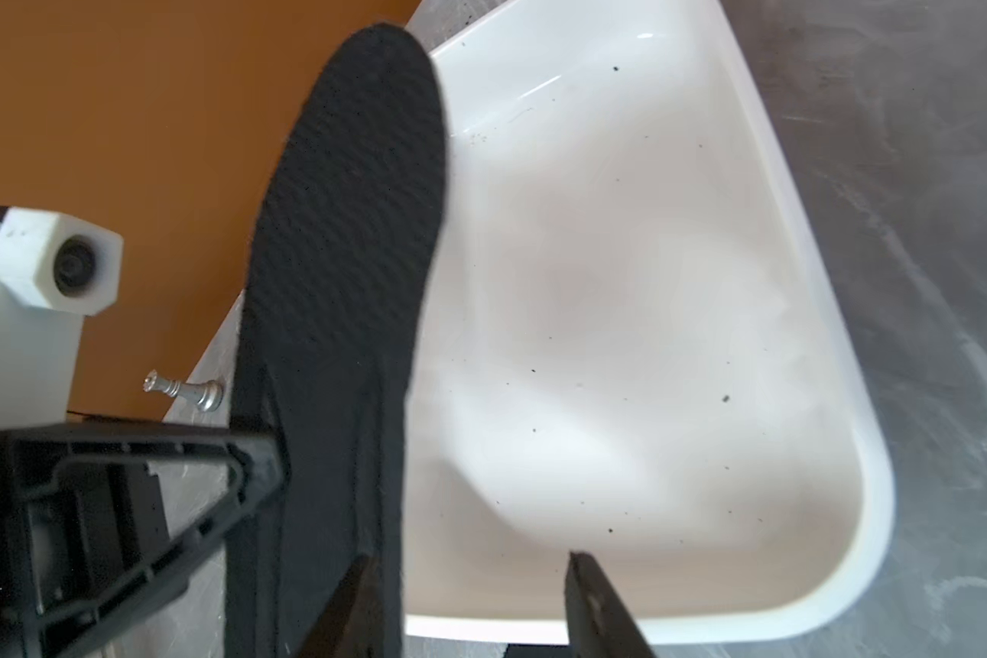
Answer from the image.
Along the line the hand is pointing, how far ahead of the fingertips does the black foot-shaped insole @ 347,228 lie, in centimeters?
10.7 cm
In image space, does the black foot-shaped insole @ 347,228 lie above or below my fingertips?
above
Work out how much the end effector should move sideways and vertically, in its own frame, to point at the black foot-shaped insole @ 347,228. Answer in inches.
1.8 in to the left, 1.0 in up
